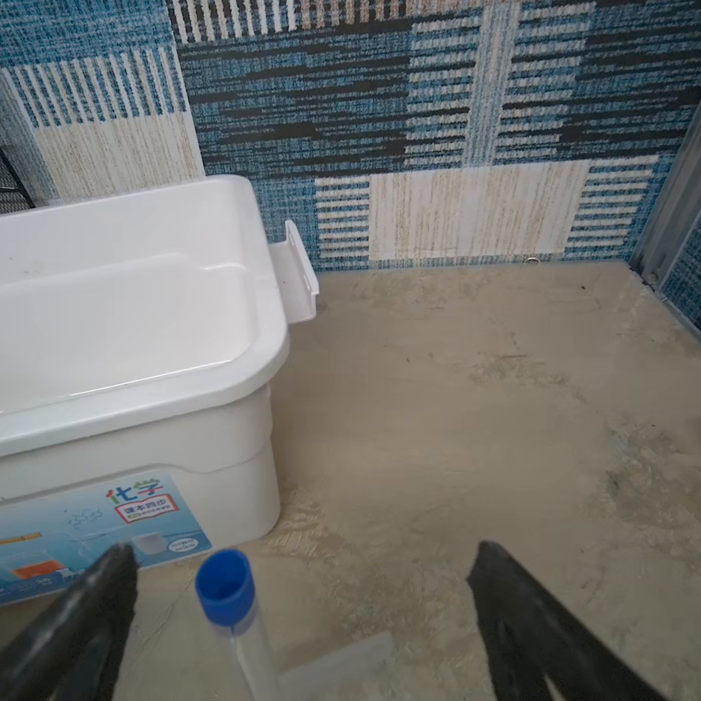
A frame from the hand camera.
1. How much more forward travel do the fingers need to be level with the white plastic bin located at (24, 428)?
58 millimetres.
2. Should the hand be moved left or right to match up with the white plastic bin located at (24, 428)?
Left.
